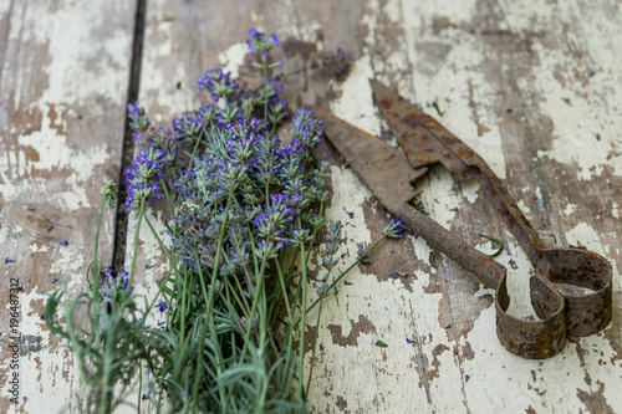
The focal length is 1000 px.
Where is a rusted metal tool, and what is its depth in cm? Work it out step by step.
Pixel: (490, 272)
Opposite edges: (321, 113), (595, 332)
Apparent span = √((595 - 321)² + (332 - 113)²) = 351 px
True span ≈ 22.6 cm
Depth = focal length · true span / apparent span = 1000 · 22.6 / 351 = 64.4 cm
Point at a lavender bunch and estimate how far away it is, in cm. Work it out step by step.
Pixel: (214, 253)
Opposite edges: (169, 405), (278, 40)
Apparent span = √((278 - 169)² + (405 - 40)²) = 381 px
True span ≈ 23.5 cm
Depth = focal length · true span / apparent span = 1000 · 23.5 / 381 = 61.7 cm
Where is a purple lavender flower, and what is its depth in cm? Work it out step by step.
Pixel: (144, 178)
Opposite edges: (128, 211), (157, 149)
Apparent span = √((157 - 128)² + (211 - 149)²) = 68 px
True span ≈ 4.5 cm
Depth = focal length · true span / apparent span = 1000 · 4.5 / 68 = 66.2 cm
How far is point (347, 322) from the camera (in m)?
0.633
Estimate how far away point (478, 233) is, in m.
0.667
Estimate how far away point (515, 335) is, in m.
0.592
